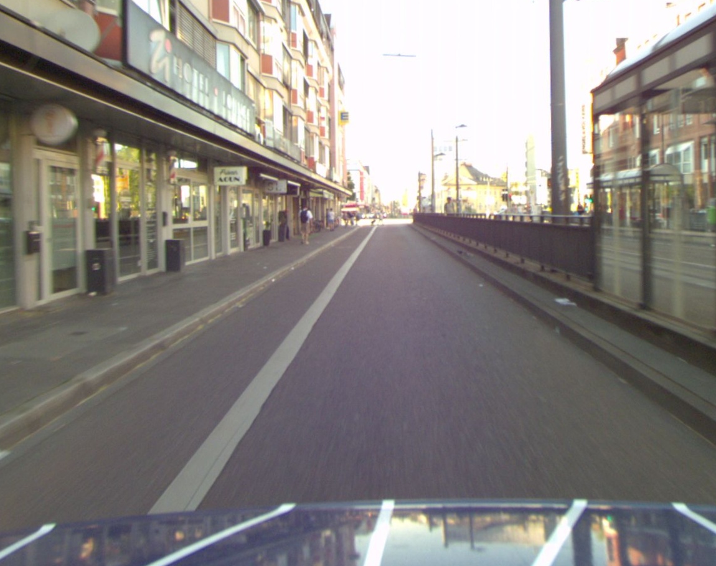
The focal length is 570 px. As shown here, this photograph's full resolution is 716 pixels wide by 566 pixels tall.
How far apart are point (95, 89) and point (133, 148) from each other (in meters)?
5.74

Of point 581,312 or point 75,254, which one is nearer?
point 581,312

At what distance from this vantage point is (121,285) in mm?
11247

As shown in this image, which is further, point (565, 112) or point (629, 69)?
point (565, 112)

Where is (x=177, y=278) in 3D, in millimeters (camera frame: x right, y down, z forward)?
(-4020, -155, 13178)

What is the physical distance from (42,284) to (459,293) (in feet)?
22.3

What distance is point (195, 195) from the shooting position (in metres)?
16.4

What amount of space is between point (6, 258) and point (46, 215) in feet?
3.93

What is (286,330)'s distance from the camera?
8.20 m

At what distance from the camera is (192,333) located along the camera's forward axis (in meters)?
7.86

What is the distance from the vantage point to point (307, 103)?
3542cm

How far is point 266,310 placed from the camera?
9.82 m

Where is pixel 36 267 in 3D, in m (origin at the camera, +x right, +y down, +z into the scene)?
(-4.71, -0.27, 8.69)

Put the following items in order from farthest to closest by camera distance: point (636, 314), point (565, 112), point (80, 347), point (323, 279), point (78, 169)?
point (323, 279)
point (78, 169)
point (565, 112)
point (80, 347)
point (636, 314)

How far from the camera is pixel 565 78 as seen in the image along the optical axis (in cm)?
866

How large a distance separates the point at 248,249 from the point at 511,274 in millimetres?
11853

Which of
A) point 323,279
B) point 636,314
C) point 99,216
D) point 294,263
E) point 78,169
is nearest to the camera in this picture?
point 636,314

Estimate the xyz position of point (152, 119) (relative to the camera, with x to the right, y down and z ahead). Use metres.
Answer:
(-3.63, -2.96, 10.10)

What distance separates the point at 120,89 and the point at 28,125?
1.33 meters

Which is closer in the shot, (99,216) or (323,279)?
(99,216)

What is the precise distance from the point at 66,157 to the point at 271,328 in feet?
15.0

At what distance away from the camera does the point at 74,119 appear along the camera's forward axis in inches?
358

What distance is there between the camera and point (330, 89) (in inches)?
1900
